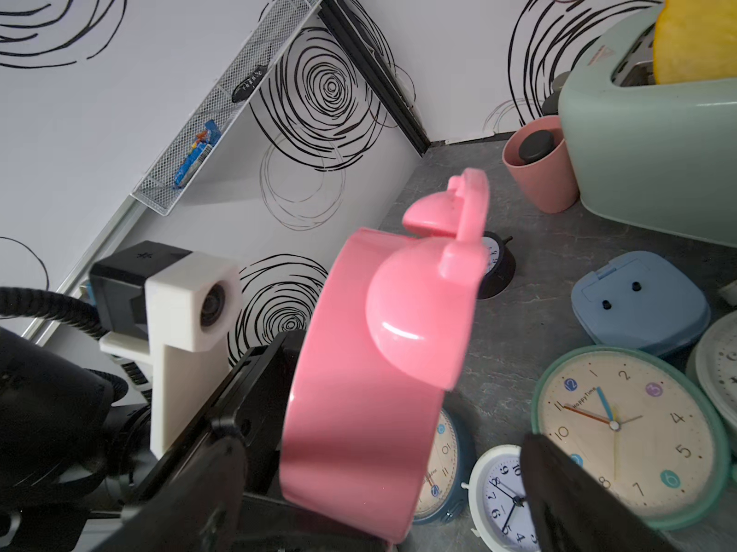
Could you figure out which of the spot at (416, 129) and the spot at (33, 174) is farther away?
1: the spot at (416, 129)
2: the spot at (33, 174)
1
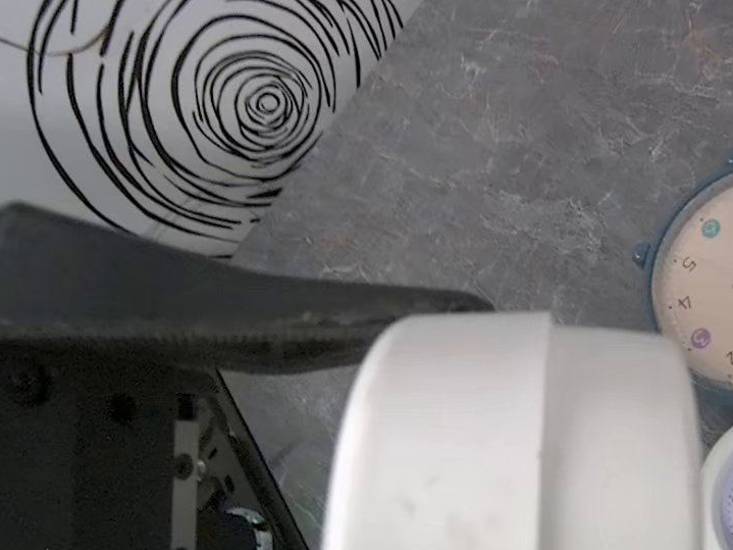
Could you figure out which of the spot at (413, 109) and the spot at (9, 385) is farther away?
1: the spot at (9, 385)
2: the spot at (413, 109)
2
